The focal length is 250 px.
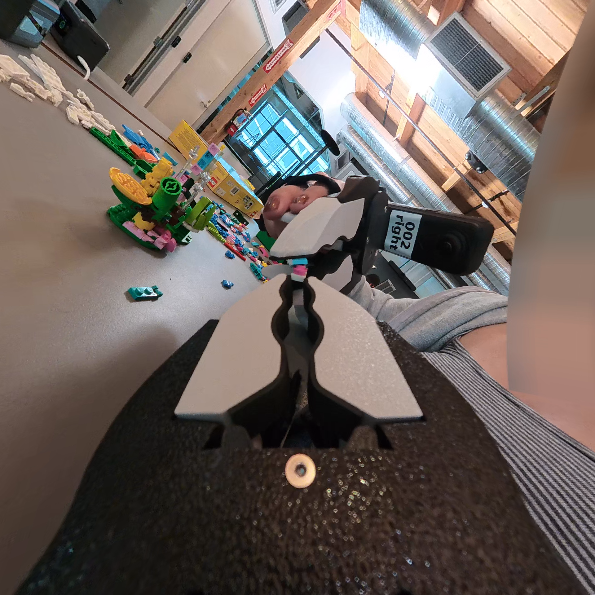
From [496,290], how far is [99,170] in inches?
236.94

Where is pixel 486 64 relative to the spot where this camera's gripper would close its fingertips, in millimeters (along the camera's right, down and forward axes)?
(1544, -1892, 1897)

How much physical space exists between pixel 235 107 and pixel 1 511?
162.85 inches

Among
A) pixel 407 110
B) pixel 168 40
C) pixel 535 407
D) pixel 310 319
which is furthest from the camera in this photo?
pixel 407 110

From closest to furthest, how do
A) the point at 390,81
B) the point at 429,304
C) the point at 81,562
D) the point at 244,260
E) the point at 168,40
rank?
1. the point at 81,562
2. the point at 429,304
3. the point at 244,260
4. the point at 168,40
5. the point at 390,81

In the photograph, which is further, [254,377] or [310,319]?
[310,319]

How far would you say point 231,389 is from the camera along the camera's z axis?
0.069 m

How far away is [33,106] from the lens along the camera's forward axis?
220 millimetres

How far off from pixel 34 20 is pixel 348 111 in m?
5.558

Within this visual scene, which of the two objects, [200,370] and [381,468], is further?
[200,370]

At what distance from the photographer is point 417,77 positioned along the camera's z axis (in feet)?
7.971

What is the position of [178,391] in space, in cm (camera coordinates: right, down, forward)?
(-3.3, 2.6, 6.8)

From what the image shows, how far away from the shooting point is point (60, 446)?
0.282 ft

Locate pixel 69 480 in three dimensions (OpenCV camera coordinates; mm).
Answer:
(-75, 60, 82)

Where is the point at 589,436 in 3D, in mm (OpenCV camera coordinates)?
(197, 94, 169)

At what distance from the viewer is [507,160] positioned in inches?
89.45

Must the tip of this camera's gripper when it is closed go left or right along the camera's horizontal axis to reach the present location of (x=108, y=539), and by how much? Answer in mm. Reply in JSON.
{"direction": "left", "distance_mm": 31}

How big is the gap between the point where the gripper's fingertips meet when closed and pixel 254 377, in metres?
0.079

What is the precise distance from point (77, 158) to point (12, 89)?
0.069 meters

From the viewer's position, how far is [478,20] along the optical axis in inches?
97.71

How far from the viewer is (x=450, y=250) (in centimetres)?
19.8

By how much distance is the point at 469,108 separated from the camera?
2.161 m

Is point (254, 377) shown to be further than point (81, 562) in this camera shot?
Yes

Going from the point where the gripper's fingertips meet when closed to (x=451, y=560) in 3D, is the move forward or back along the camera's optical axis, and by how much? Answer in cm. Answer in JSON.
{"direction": "back", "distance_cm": 10.4}

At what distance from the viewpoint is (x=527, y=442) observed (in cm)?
16.9

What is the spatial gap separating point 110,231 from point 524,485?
0.324 metres

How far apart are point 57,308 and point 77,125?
10.47 inches
